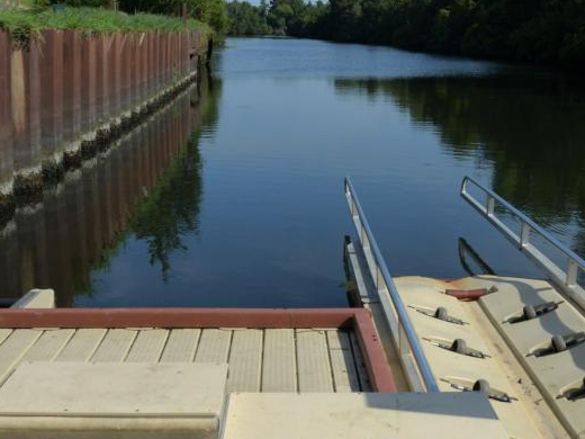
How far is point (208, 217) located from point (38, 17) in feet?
18.4

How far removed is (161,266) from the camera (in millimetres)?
13381

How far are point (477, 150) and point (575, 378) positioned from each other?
1812cm

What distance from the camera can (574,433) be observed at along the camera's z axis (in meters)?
6.71

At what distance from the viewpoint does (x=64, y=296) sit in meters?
12.1

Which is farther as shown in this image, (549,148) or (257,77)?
(257,77)

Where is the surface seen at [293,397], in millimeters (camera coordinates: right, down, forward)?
(4, 729, 4205)

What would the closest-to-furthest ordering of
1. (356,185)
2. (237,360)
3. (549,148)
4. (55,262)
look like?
(237,360) → (55,262) → (356,185) → (549,148)

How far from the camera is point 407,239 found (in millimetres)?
15127

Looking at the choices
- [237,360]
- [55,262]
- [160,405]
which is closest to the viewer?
[160,405]

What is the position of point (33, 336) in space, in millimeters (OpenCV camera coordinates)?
(-1567, 706, 6377)

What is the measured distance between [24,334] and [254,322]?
1.40m

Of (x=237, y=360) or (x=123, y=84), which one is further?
(x=123, y=84)

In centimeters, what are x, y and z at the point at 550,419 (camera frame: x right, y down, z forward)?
(181, 140, 707)

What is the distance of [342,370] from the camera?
5.79m

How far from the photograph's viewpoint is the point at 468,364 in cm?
808

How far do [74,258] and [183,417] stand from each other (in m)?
10.5

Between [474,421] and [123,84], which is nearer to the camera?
[474,421]

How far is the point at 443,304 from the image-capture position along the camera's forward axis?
32.5 ft

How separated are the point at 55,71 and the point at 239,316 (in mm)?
13553

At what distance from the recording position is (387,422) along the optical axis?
395 centimetres

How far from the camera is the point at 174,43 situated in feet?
144

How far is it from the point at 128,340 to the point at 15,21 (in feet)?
38.3
